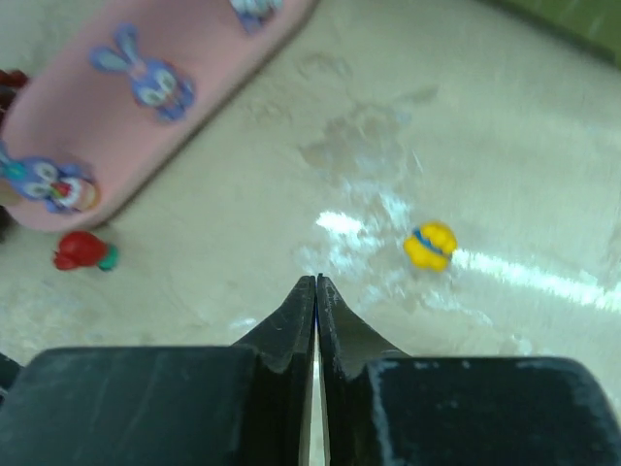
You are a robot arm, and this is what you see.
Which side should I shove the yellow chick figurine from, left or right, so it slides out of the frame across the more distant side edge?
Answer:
right
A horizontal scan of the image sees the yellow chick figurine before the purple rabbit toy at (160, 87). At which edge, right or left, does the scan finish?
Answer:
left
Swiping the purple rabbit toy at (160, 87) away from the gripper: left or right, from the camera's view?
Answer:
left
